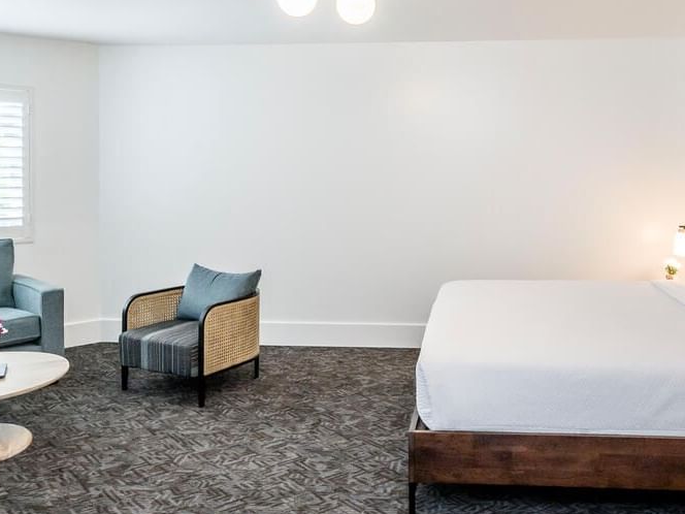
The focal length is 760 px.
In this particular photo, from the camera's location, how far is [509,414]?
3.42 m

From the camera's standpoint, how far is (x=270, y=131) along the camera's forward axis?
6.80 meters

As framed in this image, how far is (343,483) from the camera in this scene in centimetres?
383

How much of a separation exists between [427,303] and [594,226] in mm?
1553

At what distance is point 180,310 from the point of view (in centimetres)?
570

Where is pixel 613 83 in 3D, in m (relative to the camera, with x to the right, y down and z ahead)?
(2.25, -1.46, 6.71)

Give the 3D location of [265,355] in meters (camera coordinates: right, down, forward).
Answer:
(-0.67, 0.85, 6.49)

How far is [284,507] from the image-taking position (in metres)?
3.54

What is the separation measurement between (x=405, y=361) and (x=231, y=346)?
1738 millimetres

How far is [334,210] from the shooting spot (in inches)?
270

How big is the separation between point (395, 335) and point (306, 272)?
0.98m

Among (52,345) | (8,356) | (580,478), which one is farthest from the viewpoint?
(52,345)

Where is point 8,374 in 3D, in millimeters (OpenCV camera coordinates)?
(-1877, 660, 4068)

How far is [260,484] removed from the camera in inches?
149

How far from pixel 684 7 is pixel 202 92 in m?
3.77

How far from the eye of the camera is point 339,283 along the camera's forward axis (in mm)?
6924

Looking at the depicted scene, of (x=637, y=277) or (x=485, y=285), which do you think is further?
(x=637, y=277)

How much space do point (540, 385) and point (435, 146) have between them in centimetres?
373

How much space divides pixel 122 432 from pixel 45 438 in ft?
1.46

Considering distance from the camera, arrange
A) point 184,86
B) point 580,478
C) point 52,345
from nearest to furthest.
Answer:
point 580,478 < point 52,345 < point 184,86

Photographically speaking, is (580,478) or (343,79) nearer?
(580,478)

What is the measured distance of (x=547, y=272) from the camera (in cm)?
687

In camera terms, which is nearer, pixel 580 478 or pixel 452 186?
pixel 580 478
